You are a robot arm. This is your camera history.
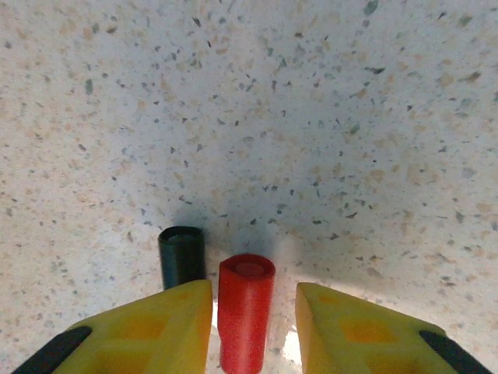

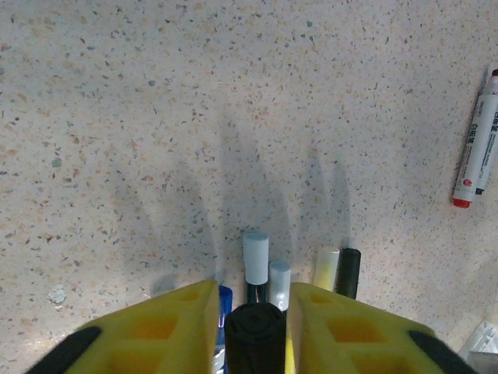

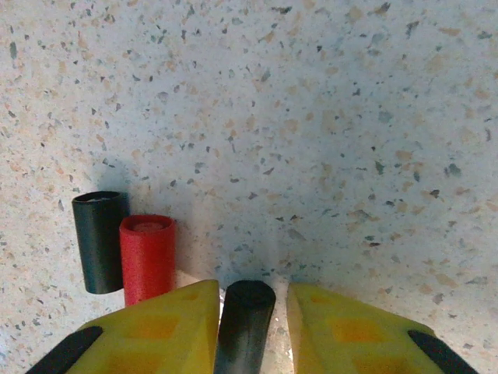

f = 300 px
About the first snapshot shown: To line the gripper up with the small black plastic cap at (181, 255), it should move 2.3 cm left and 0.9 cm up.
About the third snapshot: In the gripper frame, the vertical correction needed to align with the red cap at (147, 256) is 1.5 cm up.
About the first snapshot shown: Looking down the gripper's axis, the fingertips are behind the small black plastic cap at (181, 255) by 0.9 cm.
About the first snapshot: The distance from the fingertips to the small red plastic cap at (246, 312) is 0.6 cm.
